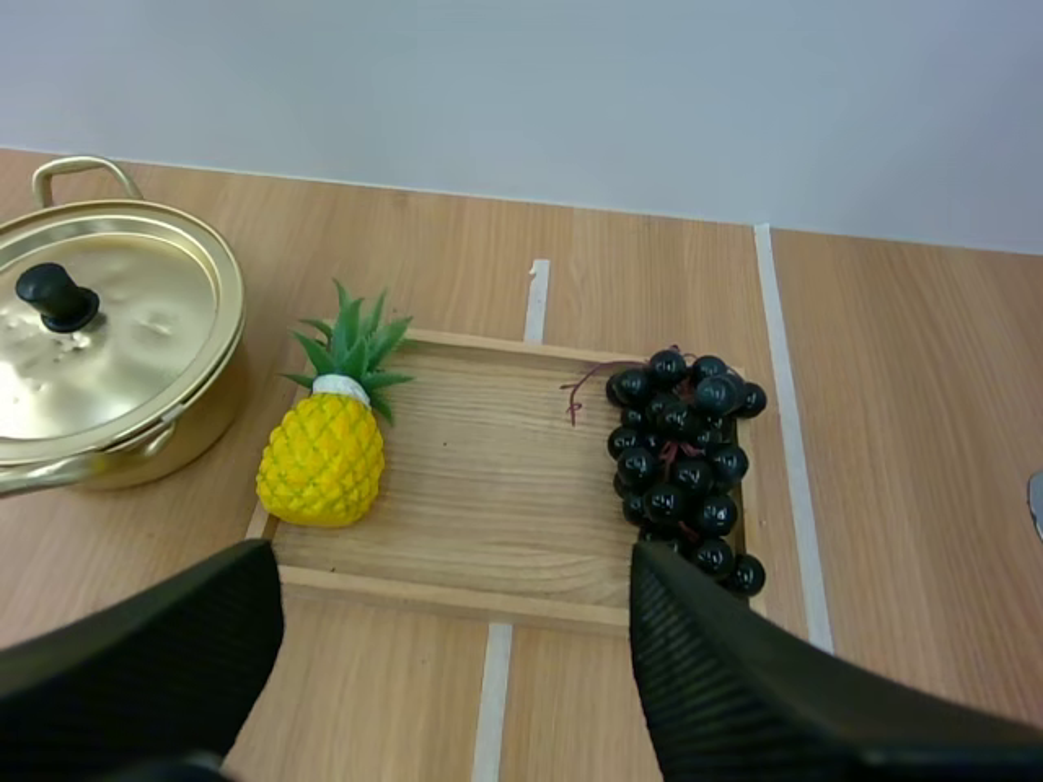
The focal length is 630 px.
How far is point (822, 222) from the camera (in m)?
0.471
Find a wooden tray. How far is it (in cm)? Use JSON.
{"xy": [494, 522], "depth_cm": 34.1}
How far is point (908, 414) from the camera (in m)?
0.398
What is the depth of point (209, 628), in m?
0.092
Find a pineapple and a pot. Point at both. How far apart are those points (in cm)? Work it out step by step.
Pineapple: pixel (320, 471), depth ~ 29.1 cm
Pot: pixel (121, 292), depth ~ 32.7 cm
Gap in the image plane ~ 14.7 cm
Depth gap = 32.7 - 29.1 = 3.6 cm
Total distance = sqrt(gap in the image plane**2 + depth gap**2) = sqrt(14.7**2 + 3.6**2) = 15.1 cm
